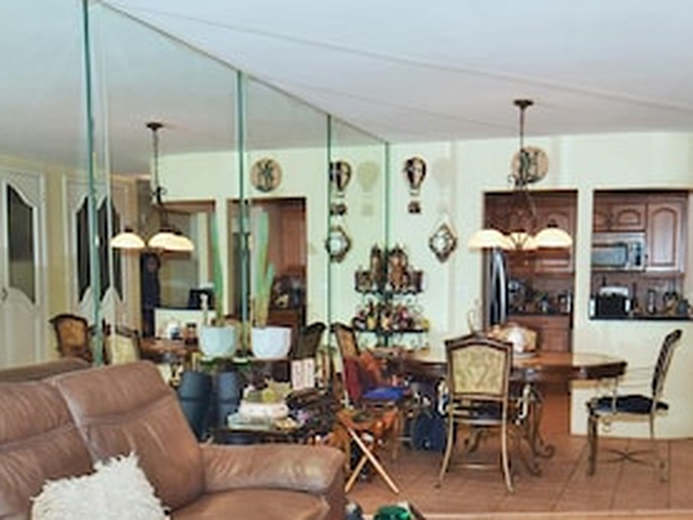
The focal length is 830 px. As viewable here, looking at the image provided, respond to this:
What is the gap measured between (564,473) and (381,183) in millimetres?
3287

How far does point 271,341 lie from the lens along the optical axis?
509 cm

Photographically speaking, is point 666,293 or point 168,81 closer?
point 168,81

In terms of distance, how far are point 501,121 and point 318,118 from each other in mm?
1383

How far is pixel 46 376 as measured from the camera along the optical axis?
11.2 ft

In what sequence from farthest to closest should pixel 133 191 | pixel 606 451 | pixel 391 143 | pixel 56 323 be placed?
pixel 391 143
pixel 606 451
pixel 133 191
pixel 56 323

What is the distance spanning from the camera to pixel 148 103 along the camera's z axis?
16.9ft

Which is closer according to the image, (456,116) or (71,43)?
(71,43)

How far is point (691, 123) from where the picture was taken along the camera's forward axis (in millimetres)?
6341

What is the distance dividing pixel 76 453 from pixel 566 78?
138 inches

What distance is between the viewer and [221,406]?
4.72 metres

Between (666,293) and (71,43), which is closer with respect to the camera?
(71,43)

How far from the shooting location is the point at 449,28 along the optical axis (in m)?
4.06

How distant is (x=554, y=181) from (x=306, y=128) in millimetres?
2141

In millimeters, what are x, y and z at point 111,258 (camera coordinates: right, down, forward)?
(-1163, 9, 4232)

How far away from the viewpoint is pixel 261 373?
5.16 meters

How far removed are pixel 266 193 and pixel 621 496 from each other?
12.3 ft

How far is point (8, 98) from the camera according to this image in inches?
163

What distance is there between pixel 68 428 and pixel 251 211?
10.7ft

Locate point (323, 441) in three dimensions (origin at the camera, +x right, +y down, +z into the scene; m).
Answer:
(-0.13, 1.08, 4.84)

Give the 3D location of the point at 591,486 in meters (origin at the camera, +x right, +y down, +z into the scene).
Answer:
(1.58, 1.45, 5.13)

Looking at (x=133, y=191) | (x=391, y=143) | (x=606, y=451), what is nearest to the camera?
(x=133, y=191)

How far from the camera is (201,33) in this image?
437 centimetres
